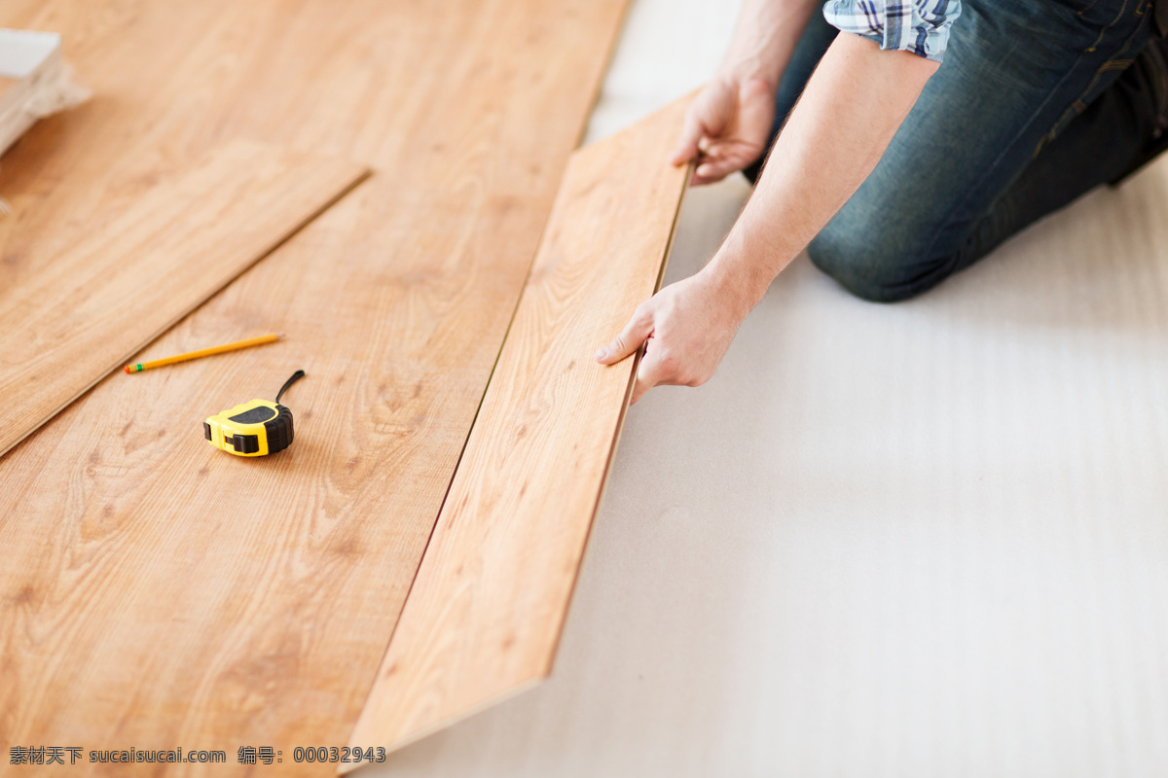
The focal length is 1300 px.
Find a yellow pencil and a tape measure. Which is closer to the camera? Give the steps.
Yellow pencil: pixel (204, 352), depth ≈ 138.3 cm
Tape measure: pixel (253, 426), depth ≈ 125.1 cm
Depths: 125.1 < 138.3
Answer: tape measure
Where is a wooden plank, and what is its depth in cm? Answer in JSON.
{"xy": [533, 448], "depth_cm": 121.3}
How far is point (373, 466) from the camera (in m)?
1.278
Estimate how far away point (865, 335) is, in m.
1.521
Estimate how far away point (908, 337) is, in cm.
151.9
